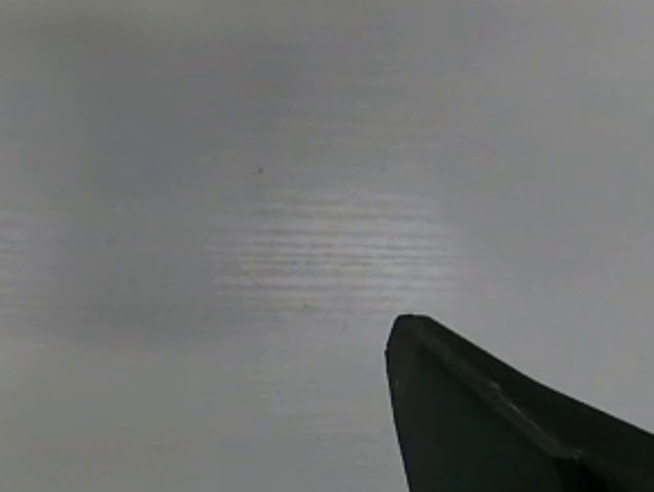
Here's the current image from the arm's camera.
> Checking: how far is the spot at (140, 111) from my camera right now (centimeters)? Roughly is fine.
Approx. 23cm.
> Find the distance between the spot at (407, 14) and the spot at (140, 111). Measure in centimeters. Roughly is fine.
Approx. 8cm.
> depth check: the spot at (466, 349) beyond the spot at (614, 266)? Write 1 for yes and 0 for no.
0
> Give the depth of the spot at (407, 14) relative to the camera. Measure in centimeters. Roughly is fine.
Approx. 25cm.
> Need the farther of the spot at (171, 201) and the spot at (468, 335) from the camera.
The spot at (468, 335).
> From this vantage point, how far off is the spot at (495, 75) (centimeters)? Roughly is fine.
Approx. 27cm.
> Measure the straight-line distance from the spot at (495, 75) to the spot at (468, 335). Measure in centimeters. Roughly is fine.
Approx. 9cm.
